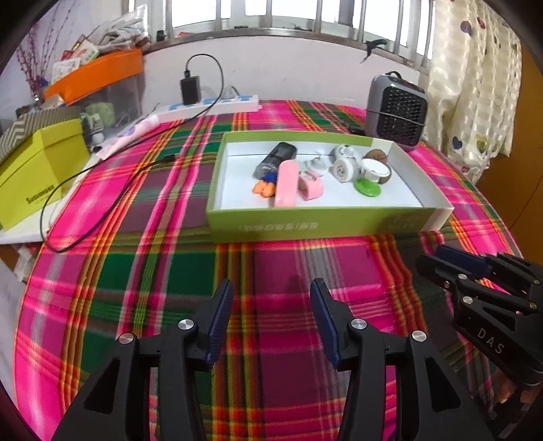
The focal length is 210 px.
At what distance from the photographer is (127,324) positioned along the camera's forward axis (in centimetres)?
11.4

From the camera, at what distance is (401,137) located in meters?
0.286

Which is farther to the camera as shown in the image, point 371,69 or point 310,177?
point 371,69

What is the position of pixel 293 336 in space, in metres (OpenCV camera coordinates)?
(0.014, 0.067, 0.119)

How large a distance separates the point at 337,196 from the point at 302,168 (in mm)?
61

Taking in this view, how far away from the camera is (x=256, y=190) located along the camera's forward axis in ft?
0.650

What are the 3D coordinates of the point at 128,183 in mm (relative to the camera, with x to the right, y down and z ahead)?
(-189, -63, 224)

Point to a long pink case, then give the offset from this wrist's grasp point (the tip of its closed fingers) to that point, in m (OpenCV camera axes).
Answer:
(285,183), offset (0.012, -0.075, 0.043)

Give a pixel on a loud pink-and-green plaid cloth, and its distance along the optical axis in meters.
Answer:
(142, 271), 0.145 meters

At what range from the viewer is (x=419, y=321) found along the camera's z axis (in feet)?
0.393

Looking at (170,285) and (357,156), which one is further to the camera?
(357,156)

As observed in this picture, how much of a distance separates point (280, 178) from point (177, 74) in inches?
21.60

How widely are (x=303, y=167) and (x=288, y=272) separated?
0.144 m

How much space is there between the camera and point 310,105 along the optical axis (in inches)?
18.18

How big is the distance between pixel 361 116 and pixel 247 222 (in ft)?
1.593

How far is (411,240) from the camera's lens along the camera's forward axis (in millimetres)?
172

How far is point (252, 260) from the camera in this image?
15.7cm

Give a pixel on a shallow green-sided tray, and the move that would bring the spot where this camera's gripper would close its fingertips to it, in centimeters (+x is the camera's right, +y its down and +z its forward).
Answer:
(315, 225), offset (3.4, -3.9, 2.5)

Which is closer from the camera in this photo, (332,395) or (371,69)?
(332,395)

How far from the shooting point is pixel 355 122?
0.392 metres
